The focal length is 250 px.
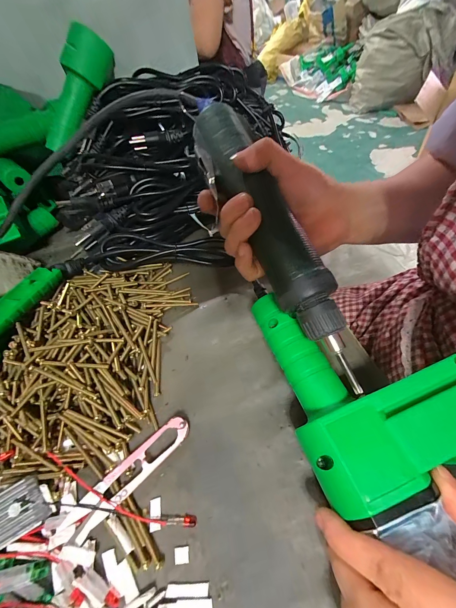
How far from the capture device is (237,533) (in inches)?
6.65

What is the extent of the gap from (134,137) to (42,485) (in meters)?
0.377

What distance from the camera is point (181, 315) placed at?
0.908 ft

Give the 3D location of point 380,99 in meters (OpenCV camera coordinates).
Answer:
(1.144, -1.529, 1.911)

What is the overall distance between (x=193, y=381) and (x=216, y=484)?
80mm

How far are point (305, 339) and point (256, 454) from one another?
9.5 cm

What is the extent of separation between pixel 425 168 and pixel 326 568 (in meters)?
0.345

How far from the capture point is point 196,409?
0.218 m

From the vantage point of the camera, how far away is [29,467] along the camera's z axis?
0.195m

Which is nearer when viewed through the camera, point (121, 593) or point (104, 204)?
point (121, 593)

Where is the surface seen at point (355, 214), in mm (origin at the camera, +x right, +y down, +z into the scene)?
(107, -75, 214)

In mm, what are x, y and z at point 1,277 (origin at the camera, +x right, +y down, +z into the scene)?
(-261, -31, 295)

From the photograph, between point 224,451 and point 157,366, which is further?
point 157,366

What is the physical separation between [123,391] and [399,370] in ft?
0.919

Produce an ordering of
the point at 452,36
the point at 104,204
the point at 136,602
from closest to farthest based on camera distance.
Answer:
1. the point at 136,602
2. the point at 104,204
3. the point at 452,36

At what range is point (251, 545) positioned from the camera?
0.165 metres

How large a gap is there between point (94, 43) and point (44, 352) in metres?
0.365

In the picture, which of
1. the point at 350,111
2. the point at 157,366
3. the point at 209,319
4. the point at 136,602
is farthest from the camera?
the point at 350,111

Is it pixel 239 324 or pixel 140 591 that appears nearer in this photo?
pixel 140 591

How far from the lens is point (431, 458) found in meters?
0.139

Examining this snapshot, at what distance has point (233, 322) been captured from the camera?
26.1 centimetres

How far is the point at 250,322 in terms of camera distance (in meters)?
0.258

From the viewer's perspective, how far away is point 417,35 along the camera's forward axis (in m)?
1.657
